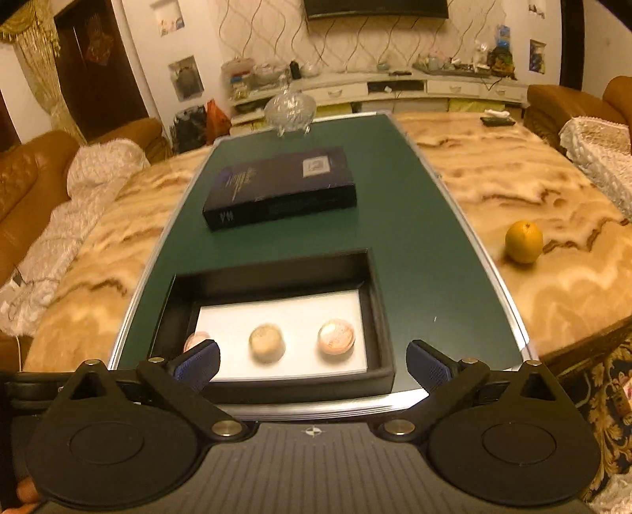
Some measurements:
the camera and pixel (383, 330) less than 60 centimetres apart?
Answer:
Yes
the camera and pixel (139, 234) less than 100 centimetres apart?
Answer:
Yes
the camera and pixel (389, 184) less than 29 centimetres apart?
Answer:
No
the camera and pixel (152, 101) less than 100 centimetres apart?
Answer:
No
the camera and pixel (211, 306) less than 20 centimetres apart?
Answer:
No
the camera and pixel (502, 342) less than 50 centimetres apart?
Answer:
Yes
